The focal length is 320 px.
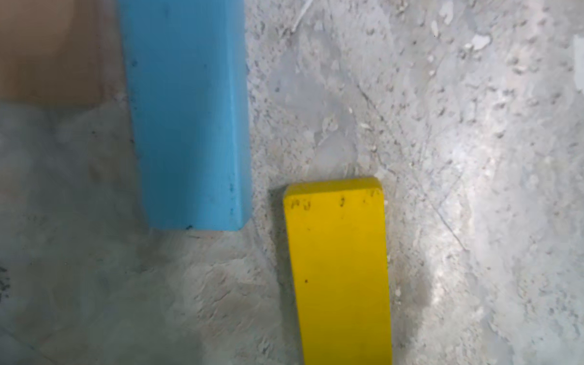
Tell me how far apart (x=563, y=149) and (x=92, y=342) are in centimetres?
18.2

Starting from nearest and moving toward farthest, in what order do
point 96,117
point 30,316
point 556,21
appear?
point 556,21
point 96,117
point 30,316

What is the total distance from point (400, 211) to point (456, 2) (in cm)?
6.2

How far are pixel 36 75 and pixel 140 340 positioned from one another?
0.089 m

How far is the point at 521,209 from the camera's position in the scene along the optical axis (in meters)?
0.101

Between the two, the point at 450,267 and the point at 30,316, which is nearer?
the point at 450,267

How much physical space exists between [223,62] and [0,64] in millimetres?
60

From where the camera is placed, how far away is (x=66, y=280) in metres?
0.131

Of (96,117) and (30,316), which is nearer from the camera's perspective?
(96,117)

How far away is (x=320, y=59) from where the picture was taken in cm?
10.1

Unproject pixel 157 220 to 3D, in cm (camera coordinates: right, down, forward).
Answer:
(-3.8, 1.1, 10.3)

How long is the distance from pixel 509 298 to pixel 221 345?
0.111 meters

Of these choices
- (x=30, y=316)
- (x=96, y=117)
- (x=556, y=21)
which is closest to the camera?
(x=556, y=21)

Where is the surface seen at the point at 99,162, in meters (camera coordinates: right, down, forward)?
(-0.061, -0.005, 0.119)

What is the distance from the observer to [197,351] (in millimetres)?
130

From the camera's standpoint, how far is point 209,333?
0.128 metres

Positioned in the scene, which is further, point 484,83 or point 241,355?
point 241,355

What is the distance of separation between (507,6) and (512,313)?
0.326 ft

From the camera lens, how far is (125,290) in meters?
0.128

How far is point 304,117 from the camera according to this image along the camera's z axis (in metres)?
0.105

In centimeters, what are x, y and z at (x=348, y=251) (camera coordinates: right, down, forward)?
(1.8, 2.0, 9.8)

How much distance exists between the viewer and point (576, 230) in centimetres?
9.9

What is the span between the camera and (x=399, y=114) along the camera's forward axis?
0.329 ft
